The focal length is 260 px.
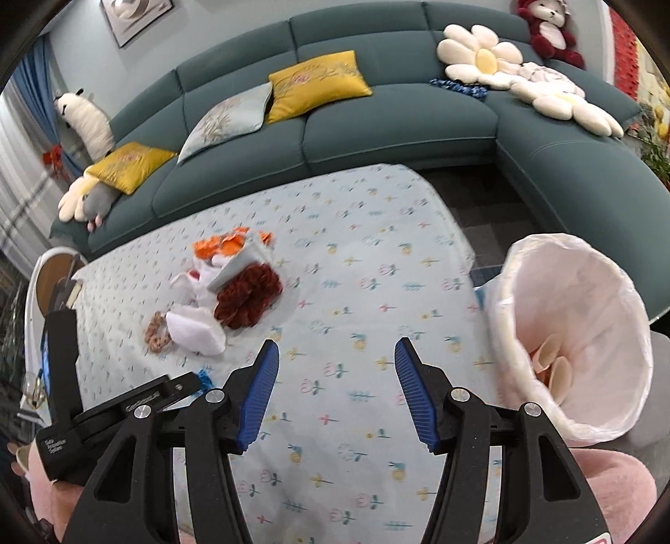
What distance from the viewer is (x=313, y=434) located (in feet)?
0.71

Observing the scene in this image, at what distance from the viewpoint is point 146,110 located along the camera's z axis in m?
1.03

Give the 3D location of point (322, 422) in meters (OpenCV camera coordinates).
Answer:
(-0.013, 0.134, 0.222)

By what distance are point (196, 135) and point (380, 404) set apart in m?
1.16

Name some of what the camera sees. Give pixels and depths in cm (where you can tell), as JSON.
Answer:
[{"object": "pale pink bag", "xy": [586, 335]}, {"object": "teal sofa", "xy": [398, 126], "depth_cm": 70.1}]

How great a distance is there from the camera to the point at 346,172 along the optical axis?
454mm

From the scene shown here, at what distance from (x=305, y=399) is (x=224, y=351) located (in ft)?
0.41

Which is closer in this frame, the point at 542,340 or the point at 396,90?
the point at 542,340

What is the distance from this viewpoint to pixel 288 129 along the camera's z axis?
810 mm

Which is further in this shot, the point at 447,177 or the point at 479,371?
the point at 447,177

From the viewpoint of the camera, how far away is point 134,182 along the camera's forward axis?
37.09 inches

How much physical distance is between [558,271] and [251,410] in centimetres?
39.6

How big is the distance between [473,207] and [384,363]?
924 mm

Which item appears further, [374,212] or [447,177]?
[447,177]

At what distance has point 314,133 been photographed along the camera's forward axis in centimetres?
75.9

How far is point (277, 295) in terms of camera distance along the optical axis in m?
0.32

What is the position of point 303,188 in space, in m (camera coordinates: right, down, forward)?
(-0.060, -0.172, 0.454)

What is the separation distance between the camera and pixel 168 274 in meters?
0.41
